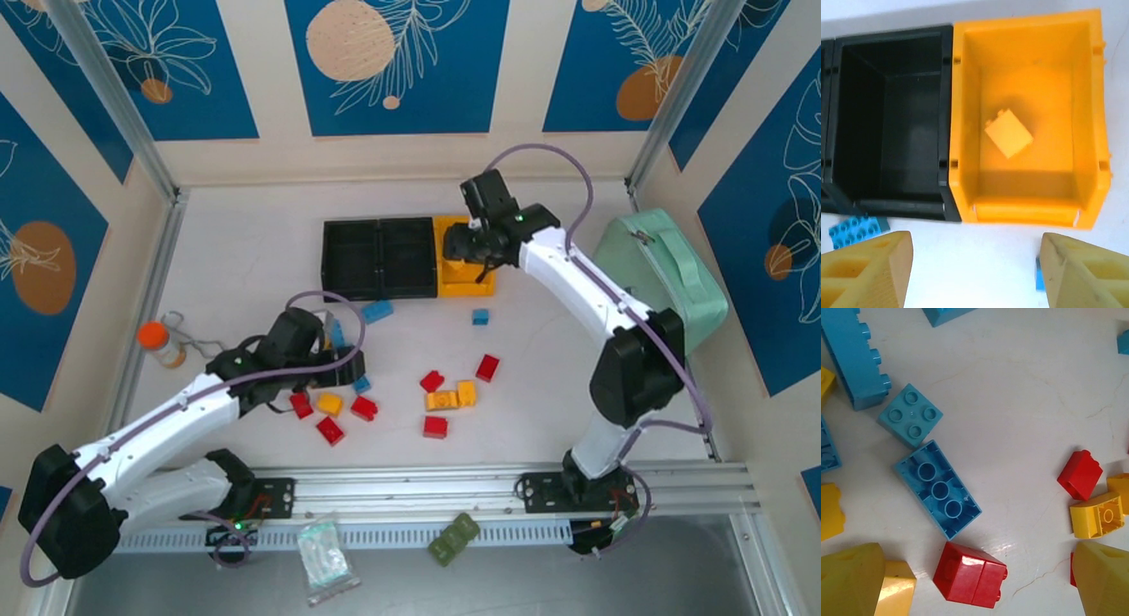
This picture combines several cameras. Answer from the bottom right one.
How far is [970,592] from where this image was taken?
0.555 ft

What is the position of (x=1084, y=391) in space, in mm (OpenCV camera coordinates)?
(117, -75, 267)

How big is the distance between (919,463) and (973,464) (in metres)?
0.050

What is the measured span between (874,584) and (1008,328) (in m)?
0.226

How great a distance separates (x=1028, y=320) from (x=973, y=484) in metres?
0.165

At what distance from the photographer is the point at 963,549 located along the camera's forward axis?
18.8 centimetres

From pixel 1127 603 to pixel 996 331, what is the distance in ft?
0.722

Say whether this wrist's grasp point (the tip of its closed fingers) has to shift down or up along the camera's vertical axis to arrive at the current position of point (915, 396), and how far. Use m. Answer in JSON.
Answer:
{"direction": "up", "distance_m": 0.079}

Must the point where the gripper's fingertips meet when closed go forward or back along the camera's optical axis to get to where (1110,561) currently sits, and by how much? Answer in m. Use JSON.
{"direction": "back", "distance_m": 0.020}

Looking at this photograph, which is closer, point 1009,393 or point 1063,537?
point 1009,393

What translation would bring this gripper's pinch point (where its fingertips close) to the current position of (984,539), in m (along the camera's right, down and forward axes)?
(0.007, 0.030, 0.116)

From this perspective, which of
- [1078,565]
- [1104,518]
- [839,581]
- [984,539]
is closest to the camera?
[839,581]

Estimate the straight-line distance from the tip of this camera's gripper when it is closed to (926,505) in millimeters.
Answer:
95

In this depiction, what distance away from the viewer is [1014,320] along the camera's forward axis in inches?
9.06

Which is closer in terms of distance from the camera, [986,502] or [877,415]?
[877,415]

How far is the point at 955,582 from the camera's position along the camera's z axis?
0.165 m

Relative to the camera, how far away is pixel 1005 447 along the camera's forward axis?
0.222 metres

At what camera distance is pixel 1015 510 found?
0.736ft

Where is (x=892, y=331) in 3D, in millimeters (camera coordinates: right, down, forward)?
(-60, -96, 183)

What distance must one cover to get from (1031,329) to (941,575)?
22.9 cm

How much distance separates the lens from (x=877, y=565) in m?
0.089

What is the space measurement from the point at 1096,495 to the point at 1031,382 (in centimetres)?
13.8

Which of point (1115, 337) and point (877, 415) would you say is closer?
point (877, 415)

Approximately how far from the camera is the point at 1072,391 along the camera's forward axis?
25.9 centimetres

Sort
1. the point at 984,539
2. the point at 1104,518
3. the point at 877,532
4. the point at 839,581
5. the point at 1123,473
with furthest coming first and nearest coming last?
the point at 1123,473 → the point at 1104,518 → the point at 984,539 → the point at 877,532 → the point at 839,581

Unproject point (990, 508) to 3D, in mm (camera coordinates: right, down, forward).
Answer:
(13, 40, 214)

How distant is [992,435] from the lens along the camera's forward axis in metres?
0.217
